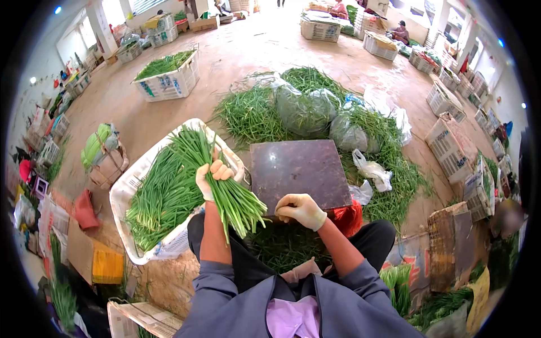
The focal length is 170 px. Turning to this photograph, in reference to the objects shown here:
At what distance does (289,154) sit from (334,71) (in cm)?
154.5

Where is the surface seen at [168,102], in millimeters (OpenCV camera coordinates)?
(-1020, -696, 1450)

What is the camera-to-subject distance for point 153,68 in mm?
1165

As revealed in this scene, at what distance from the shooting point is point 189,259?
0.82 m

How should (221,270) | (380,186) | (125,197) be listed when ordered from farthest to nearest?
(380,186), (125,197), (221,270)

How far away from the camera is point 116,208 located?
0.61 metres

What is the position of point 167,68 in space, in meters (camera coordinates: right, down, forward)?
(-0.911, -0.910, 1.154)

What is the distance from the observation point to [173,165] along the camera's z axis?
0.75 m

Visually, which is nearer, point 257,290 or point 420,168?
point 257,290

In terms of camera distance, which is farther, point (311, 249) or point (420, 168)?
point (420, 168)

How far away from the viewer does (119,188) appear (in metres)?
0.68

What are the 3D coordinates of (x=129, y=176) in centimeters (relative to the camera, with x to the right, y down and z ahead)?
(-76.8, 3.3, 72.7)

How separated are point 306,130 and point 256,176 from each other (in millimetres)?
563

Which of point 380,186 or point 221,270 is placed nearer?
point 221,270

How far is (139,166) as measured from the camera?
2.422ft

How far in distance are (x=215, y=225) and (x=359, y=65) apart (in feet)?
8.38

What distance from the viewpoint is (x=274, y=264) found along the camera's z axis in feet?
2.52

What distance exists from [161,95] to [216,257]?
65.53 inches

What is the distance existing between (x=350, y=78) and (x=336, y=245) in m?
1.94

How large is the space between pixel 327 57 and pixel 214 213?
7.877 ft

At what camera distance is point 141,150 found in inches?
48.09

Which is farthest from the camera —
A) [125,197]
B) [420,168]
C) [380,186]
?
[420,168]

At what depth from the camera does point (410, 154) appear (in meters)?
1.12
